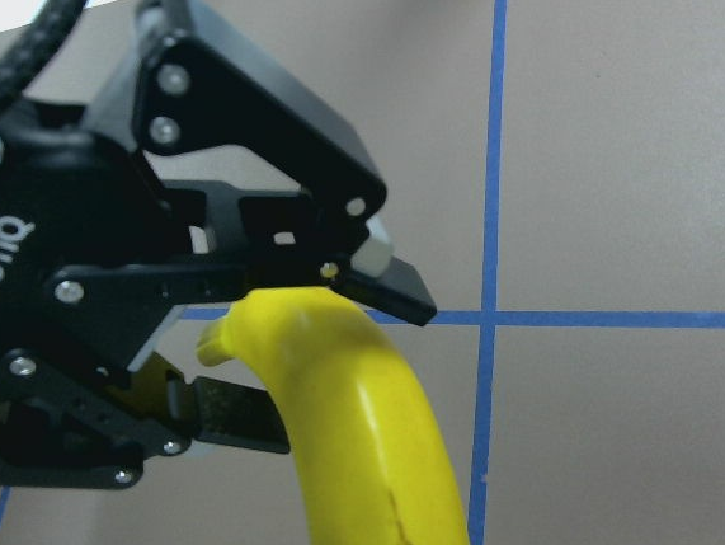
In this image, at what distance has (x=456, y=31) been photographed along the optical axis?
50.0 centimetres

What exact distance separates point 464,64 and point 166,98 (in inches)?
16.45

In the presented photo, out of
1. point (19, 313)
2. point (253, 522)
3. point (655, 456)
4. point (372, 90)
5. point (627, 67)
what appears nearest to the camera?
point (19, 313)

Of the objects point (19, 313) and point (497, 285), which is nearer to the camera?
point (19, 313)

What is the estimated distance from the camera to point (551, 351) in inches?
14.77

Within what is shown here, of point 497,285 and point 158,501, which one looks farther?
point 158,501

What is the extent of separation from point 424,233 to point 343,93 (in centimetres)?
16.5

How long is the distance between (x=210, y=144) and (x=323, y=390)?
2.98 inches

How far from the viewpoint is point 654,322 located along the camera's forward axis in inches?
14.18

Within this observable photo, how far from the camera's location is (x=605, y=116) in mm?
422

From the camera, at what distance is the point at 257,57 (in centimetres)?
11.8

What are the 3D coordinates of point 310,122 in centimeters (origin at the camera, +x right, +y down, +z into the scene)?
(-1.1, -3.0, 11.9)

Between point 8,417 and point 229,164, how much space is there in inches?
16.03

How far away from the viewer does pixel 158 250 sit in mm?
133

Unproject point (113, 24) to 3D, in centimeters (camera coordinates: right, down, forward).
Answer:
(-29.7, -29.5, 69.3)

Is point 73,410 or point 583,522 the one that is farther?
point 583,522

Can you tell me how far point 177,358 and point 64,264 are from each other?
0.367 meters

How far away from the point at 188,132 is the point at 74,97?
653 mm

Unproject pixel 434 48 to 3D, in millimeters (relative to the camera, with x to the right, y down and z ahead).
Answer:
(61, -190, 501)

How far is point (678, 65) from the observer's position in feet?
1.366

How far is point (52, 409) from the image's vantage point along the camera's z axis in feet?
0.541

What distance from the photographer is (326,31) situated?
21.92 inches

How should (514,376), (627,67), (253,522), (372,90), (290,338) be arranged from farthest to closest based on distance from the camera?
1. (372,90)
2. (627,67)
3. (253,522)
4. (514,376)
5. (290,338)
